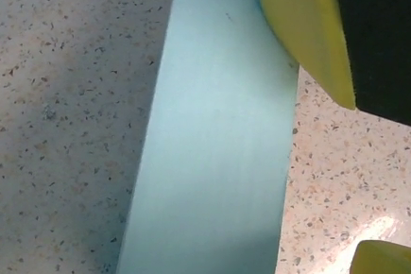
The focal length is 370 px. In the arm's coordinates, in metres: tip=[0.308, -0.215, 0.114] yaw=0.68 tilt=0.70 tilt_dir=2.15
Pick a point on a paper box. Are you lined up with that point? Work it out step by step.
Paper box: pixel (216, 160)
Where the gripper would land if it went straight down: (169, 257)
Offset right in the picture ≈ 0.012 m
Offset up in the picture ≈ 0.025 m
Picture right, in the arm's axes = (cos(yaw), sin(yaw)) = (cos(0.68), sin(0.68)) = (0.778, 0.629)
Picture up, in the arm's axes = (-sin(yaw), cos(yaw)) = (-0.629, 0.778)
Move = offset right × picture right + offset up × picture up = 0.012 × (0.778, 0.629) + 0.025 × (-0.629, 0.778) = (-0.006, 0.027) m
Target = tip + move = (0.308, -0.215) + (-0.006, 0.027) = (0.302, -0.188) m
Distance to move = √((-0.006)² + 0.027²) = 0.028 m
Lined up (within 0.02 m)? 0.028 ≥ 0.02, so no
